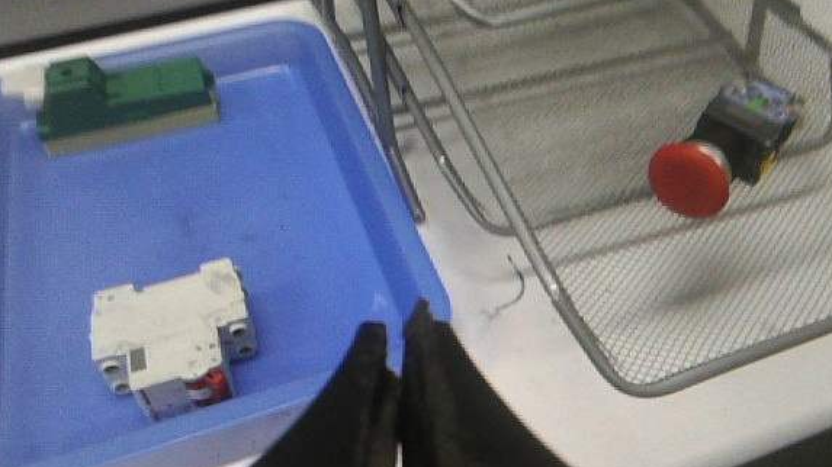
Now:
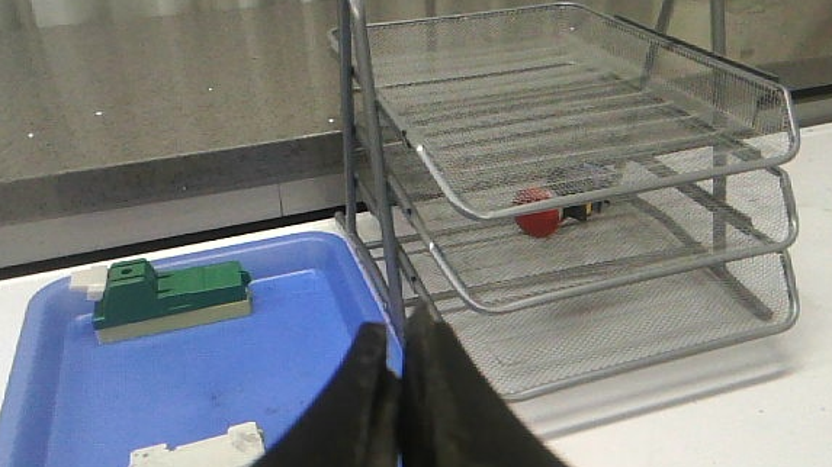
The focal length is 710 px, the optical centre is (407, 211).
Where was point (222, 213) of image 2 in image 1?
out of view
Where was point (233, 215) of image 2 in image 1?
out of view
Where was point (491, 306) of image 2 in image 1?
[498, 134]
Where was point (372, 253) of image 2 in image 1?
[353, 44]
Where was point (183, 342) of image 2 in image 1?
[144, 156]
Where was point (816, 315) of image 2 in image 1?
out of view
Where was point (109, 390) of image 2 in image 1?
[66, 213]
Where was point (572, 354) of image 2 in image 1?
[580, 169]
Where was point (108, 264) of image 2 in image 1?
[43, 62]
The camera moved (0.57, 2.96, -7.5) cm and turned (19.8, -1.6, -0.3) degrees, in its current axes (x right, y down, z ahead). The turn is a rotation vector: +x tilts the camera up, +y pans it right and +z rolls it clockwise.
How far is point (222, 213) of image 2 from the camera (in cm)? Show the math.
In image 1: out of view, so can't triangulate
Estimated depth ≈ 71.1 cm
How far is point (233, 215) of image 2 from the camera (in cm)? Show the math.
In image 1: out of view, so can't triangulate
Estimated depth ≈ 71.6 cm
